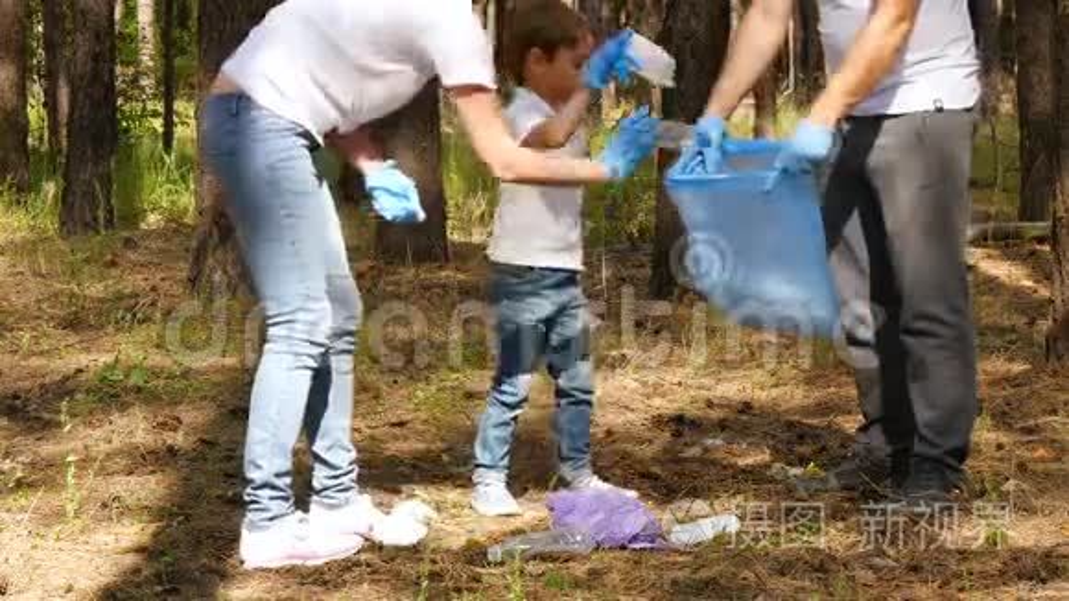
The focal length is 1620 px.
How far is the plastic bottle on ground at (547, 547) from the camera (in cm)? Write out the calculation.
Opposite edges: (486, 553), (595, 543)
Actual span ≈ 28.0 cm
Span in pixels = √((595 − 486)² + (553 − 543)²) = 109 px
Depth = focal length × actual span ÷ span in pixels = 1620 × 28.0 ÷ 109 = 416.1 cm
